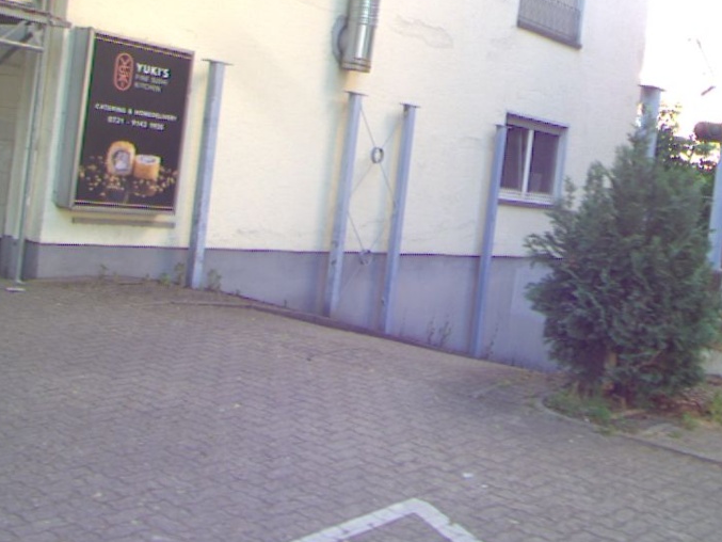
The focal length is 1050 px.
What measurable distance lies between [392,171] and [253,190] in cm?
243

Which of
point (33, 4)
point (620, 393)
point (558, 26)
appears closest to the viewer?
point (620, 393)

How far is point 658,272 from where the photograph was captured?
6709 millimetres

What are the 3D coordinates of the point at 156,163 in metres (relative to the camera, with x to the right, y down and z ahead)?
(-1.98, -1.02, 10.60)

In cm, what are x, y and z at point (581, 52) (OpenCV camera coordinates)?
(368, -351, 1713)

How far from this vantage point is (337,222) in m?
12.9

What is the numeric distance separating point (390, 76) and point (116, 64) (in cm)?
438

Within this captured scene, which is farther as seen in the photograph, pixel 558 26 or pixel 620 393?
pixel 558 26

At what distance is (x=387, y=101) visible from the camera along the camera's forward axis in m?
13.5

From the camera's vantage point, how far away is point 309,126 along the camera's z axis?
1254 centimetres

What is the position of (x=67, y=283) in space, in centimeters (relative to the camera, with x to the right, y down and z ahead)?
(-270, 9, 1025)

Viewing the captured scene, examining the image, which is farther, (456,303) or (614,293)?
(456,303)

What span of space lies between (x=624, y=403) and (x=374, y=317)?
22.6ft

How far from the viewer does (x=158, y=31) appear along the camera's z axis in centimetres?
1073

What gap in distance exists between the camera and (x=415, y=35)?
13757mm

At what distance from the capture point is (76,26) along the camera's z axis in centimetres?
1005

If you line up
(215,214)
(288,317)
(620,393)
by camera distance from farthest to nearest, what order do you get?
(215,214) → (288,317) → (620,393)

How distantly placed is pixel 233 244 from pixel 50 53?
290cm

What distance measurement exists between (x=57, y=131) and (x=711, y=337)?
20.6 ft

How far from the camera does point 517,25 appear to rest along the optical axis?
611 inches

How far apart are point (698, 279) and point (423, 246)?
7.97 meters

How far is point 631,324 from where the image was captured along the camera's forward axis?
6864 millimetres

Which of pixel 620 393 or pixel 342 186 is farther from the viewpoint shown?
pixel 342 186
